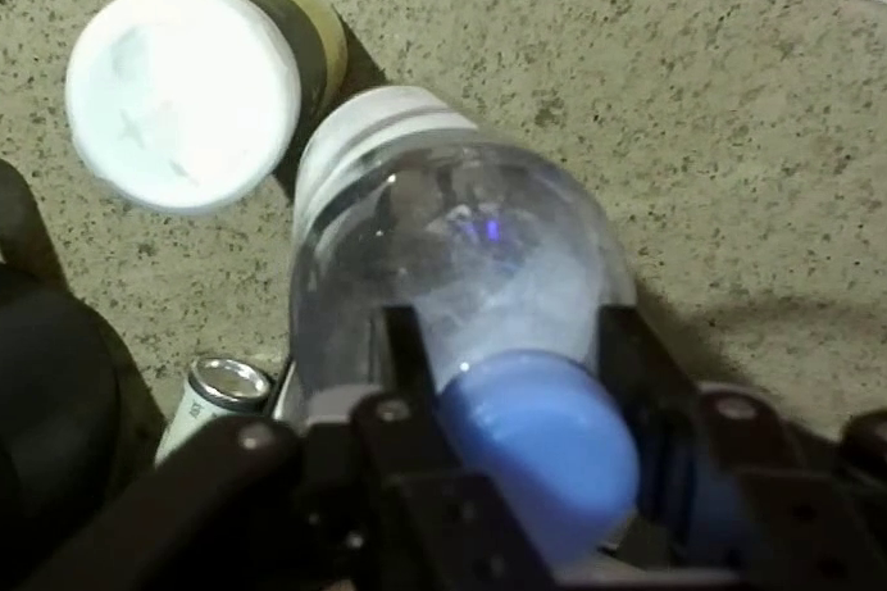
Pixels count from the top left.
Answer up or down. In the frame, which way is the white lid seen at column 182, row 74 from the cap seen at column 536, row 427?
up
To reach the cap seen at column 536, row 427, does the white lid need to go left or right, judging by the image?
right
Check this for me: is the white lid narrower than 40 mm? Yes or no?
no
